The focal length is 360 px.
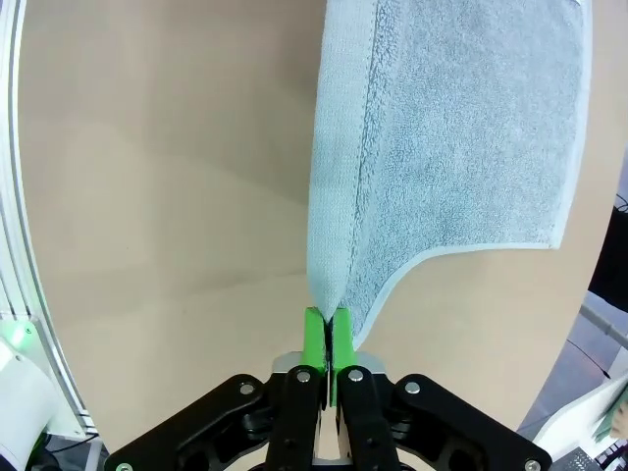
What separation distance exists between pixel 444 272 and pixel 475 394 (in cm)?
20.7

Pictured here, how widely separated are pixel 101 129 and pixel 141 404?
24.4 cm

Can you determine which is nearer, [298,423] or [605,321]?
[298,423]

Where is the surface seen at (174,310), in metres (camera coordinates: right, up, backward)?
(-0.108, -0.051, -0.254)

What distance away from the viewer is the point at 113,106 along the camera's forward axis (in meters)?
0.19

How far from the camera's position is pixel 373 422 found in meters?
0.08

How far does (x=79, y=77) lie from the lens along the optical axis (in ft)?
0.58

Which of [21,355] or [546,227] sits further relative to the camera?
[21,355]

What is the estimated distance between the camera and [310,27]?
0.654 feet

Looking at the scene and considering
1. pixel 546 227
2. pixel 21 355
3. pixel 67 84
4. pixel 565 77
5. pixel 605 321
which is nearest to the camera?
pixel 67 84

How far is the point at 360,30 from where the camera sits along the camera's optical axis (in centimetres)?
13.2

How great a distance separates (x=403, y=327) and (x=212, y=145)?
0.22 meters

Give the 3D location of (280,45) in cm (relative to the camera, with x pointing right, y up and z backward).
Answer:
(-2.2, 12.6, -20.0)

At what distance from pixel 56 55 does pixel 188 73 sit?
98mm

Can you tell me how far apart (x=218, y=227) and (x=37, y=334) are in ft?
1.15

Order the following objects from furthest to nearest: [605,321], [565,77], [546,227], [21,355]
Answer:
[605,321] > [21,355] > [546,227] > [565,77]

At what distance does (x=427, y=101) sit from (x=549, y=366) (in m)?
0.43

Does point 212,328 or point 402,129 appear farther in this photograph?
point 212,328

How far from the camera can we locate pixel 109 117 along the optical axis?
19.2 centimetres

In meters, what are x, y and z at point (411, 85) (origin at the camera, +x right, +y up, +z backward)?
(0.067, 0.111, -0.227)

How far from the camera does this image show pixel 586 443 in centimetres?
70.7

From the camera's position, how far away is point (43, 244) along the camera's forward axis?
210mm

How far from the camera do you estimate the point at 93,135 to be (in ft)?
0.63
